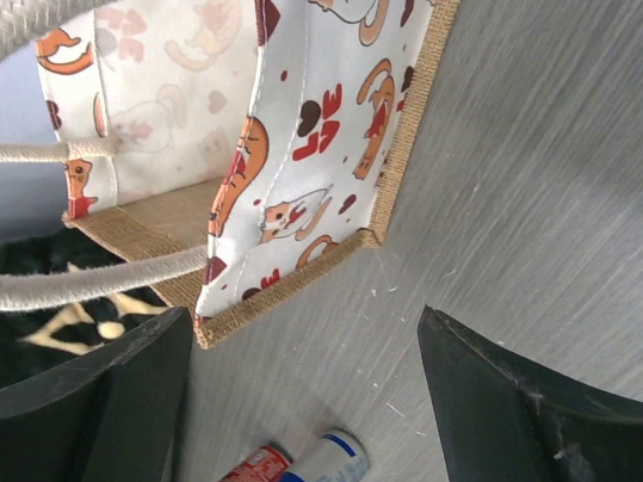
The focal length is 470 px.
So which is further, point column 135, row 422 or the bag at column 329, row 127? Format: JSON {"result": "bag at column 329, row 127"}
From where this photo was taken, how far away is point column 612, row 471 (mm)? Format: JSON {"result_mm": 55}
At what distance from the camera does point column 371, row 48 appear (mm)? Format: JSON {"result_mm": 207}
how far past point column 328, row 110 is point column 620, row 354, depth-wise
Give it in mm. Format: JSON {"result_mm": 50}
